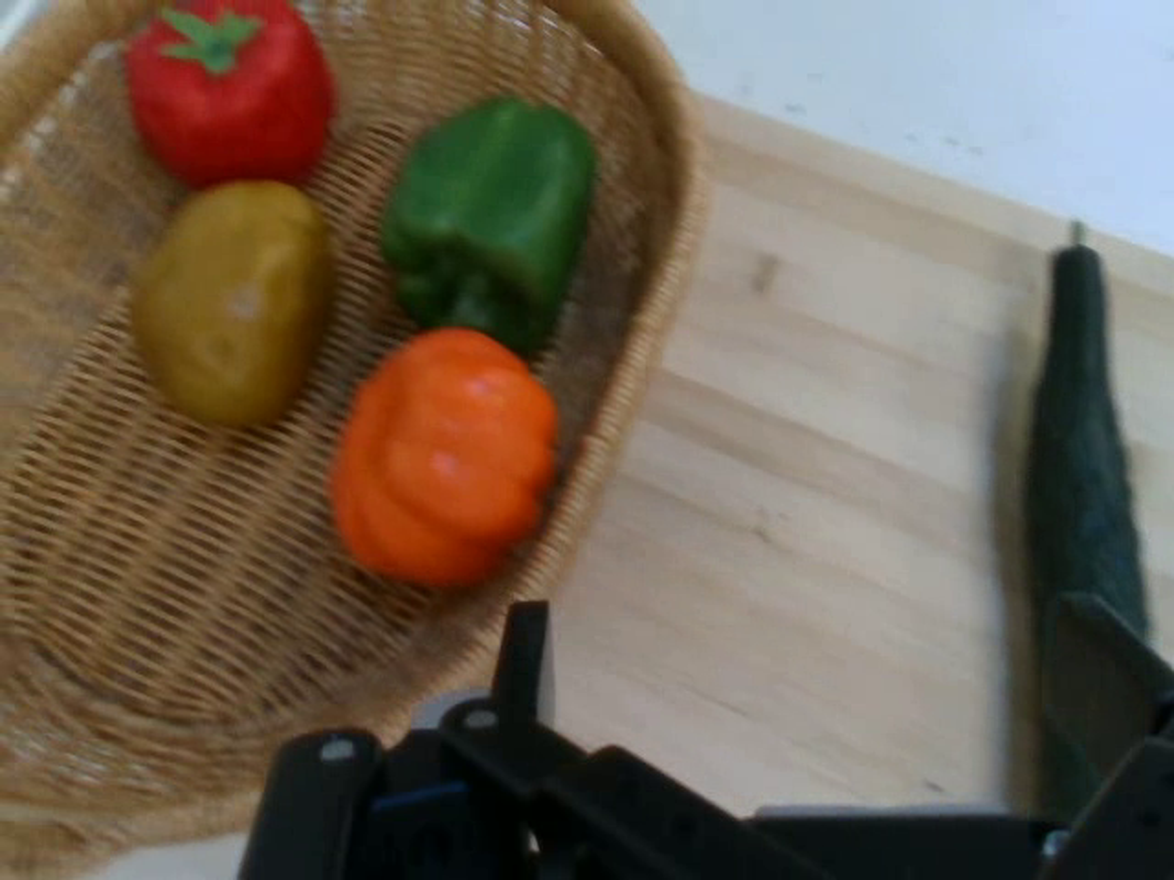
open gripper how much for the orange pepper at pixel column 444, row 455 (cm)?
Approximately 6.9 centimetres.
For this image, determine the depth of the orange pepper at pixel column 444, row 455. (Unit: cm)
Approximately 32.7 centimetres.
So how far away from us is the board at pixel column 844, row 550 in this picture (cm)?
Approximately 39.5 centimetres.
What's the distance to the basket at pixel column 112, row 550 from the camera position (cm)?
Approximately 39.1 centimetres.
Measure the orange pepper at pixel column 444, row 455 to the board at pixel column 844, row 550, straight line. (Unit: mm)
Approximately 154 millimetres.
